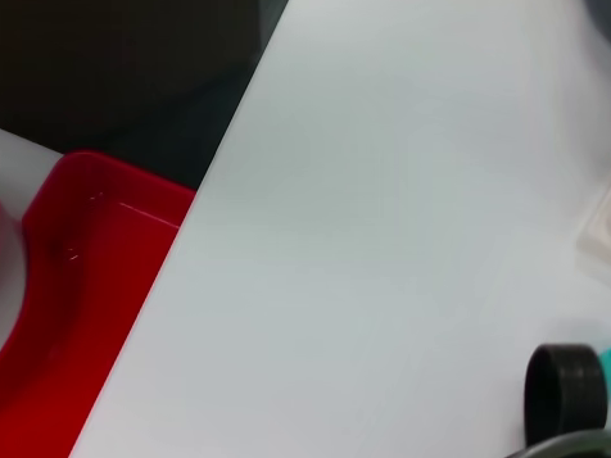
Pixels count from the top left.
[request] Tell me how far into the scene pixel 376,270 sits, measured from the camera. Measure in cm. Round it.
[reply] Around 23 cm.
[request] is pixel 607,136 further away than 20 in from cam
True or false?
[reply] False.
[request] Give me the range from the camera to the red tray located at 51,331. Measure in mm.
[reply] 689 mm from the camera.
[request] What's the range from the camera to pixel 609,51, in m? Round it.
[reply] 0.26 m.
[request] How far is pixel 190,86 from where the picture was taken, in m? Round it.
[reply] That's 1.00 m.
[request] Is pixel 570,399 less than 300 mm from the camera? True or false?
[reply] True.
